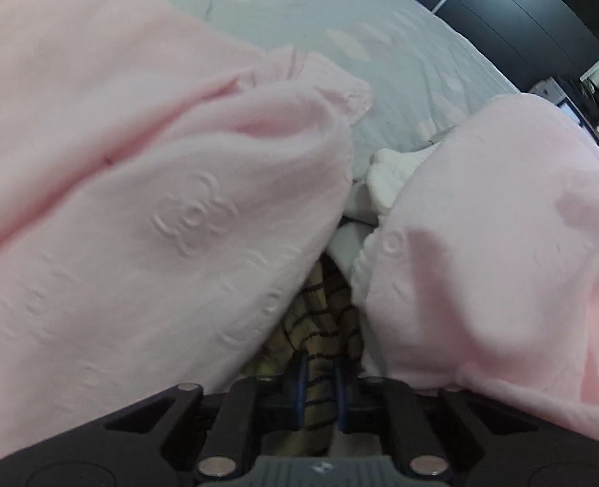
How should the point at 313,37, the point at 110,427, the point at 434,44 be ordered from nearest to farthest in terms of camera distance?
the point at 110,427 → the point at 313,37 → the point at 434,44

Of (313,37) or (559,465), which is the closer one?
(559,465)

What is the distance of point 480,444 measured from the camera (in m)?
0.054

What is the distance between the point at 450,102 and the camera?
474 millimetres

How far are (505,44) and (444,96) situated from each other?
1729mm

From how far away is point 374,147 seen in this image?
29.4 cm

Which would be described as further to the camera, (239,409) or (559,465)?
(239,409)

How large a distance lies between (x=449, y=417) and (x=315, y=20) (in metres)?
0.472

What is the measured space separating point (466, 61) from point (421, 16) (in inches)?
7.89

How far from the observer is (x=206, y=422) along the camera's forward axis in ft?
0.248

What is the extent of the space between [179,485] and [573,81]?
89.58 inches

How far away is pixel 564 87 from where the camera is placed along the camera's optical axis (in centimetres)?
137.2

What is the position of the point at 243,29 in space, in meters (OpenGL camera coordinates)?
(-0.058, 0.211, -0.310)

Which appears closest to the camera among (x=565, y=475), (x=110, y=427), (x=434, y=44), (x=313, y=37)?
(x=565, y=475)

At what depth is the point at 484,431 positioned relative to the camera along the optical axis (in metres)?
0.058

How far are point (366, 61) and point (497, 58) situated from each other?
1.843m

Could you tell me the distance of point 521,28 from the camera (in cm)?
148.3

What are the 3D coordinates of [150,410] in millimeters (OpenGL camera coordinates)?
(-35, -38, -72)

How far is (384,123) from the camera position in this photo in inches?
12.88

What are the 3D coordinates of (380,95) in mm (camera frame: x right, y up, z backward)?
(84, 161, -361)

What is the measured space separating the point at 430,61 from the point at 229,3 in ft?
1.259

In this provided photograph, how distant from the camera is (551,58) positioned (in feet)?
4.932
